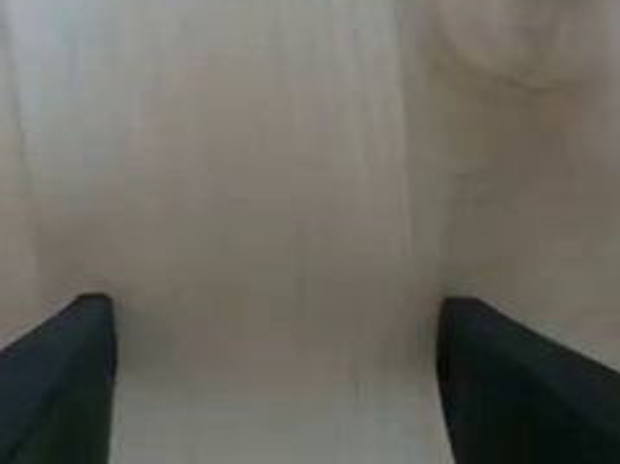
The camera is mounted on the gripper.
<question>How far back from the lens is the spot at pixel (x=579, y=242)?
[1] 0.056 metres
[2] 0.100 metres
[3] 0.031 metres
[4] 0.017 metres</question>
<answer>[2]</answer>
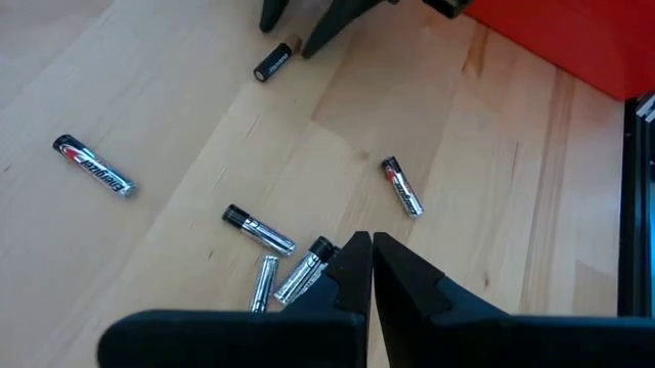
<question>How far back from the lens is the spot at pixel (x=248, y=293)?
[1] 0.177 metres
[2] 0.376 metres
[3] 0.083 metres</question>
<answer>[1]</answer>
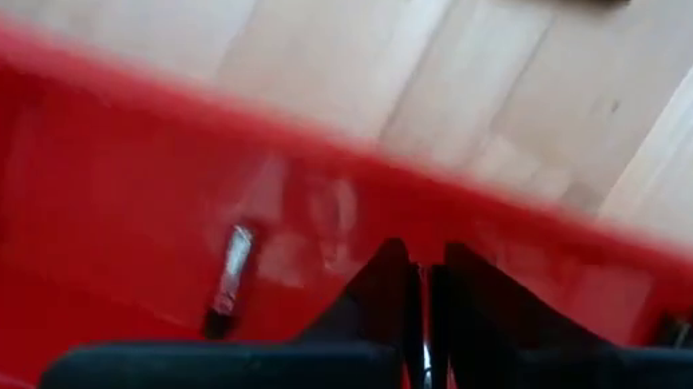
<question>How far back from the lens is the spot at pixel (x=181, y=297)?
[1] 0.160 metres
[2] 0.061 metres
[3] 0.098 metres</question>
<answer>[1]</answer>
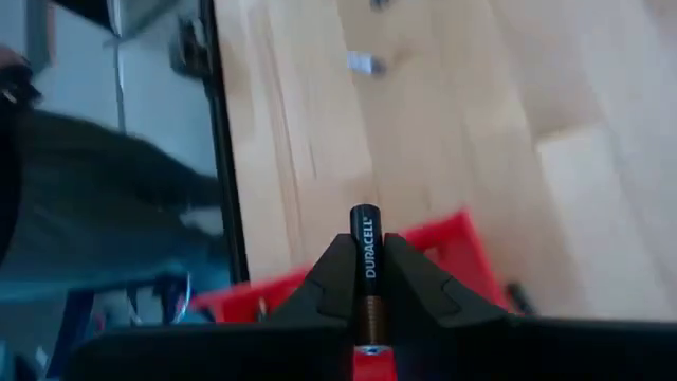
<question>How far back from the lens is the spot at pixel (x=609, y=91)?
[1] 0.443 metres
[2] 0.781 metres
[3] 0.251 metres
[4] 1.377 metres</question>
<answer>[3]</answer>
